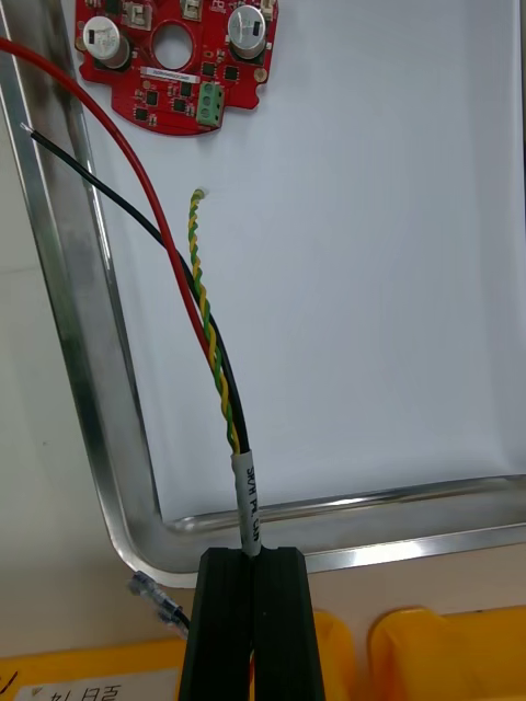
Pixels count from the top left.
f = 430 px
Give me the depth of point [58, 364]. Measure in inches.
Roughly 9 in from the viewpoint.
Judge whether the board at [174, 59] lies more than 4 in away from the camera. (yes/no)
yes
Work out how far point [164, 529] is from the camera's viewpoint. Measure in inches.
9 in, roughly.
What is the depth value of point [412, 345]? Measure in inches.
9 in, roughly.
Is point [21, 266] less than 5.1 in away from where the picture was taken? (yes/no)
no
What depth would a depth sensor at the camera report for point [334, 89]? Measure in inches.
8 in, roughly.
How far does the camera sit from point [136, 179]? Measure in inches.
Looks like 8 in.
